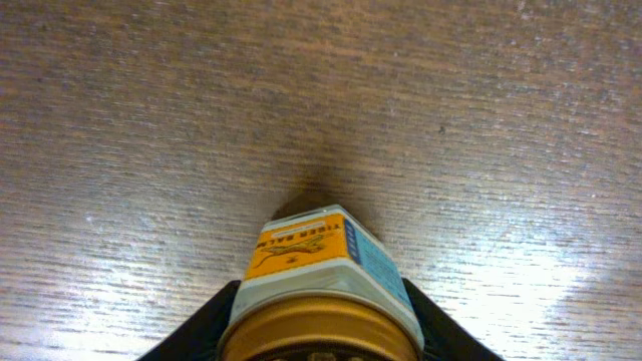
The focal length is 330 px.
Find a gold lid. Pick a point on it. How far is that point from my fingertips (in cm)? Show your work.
Where the fingertips would meet: at (318, 296), depth ≈ 9.5 cm
Gold lid: at (317, 324), depth ≈ 5.9 cm
Ahead = object depth − fingertip depth = 5.9 − 9.5 = -3.6 cm
Right of the fingertips ≈ 0.0 cm
Down from the fingertips ≈ -0.8 cm
Total distance = √(ahead² + right² + down²) = √((-3.6)² + 0.0² + (-0.8)²) = 3.7 cm
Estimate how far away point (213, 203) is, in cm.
9.7
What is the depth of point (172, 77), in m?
0.087
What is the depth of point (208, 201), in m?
0.097
